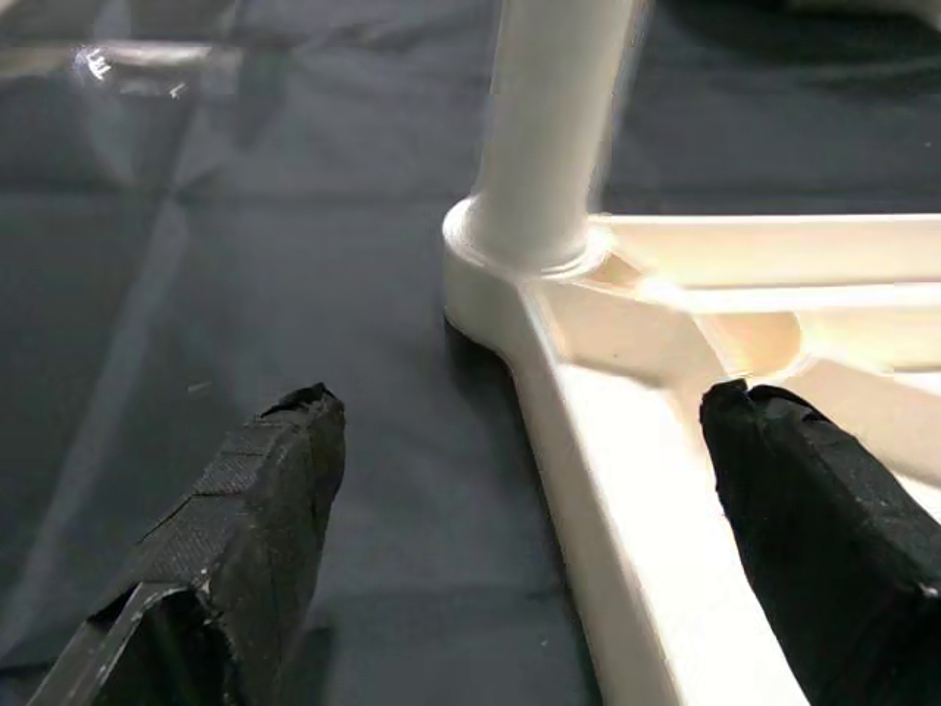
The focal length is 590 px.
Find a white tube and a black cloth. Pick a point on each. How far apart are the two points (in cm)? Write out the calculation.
White tube: at (560, 50), depth ≈ 16.4 cm
Black cloth: at (221, 219), depth ≈ 25.8 cm
Offset across the image ≈ 13.8 cm
Depth offset = 25.8 − 16.4 = 9.4 cm
Straight-line distance = √(offset across the image² + depth offset²) = √(13.8² + 9.4²) = 16.7 cm
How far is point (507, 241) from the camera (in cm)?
20.3
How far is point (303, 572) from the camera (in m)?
0.082
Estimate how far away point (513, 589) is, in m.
0.157
